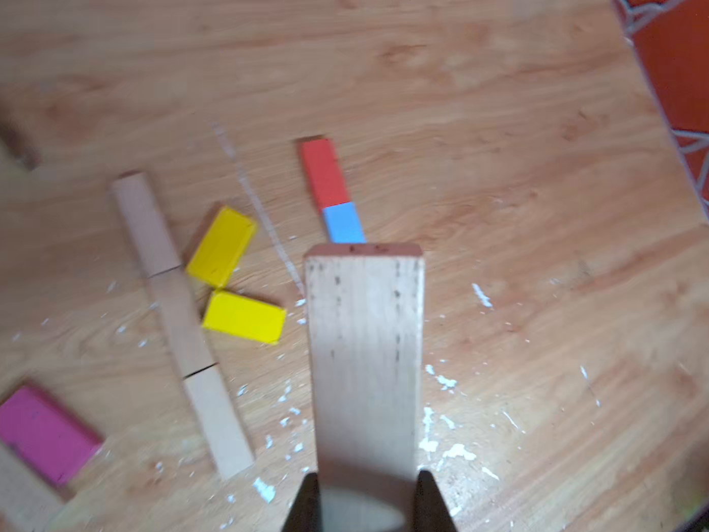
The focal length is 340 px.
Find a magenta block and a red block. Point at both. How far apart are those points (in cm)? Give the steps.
Magenta block: at (38, 429), depth ~ 22.7 cm
Red block: at (317, 151), depth ~ 31.5 cm
Gap in the image plane ~ 26.8 cm
Depth gap = 31.5 - 22.7 = 8.8 cm
Distance = sqrt(gap in the image plane**2 + depth gap**2) = sqrt(26.8**2 + 8.8**2) = 28.2 cm
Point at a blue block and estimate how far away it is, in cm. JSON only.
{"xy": [344, 228], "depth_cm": 30.6}
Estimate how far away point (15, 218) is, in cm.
25.2
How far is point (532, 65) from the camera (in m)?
0.422
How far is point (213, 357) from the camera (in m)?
0.262
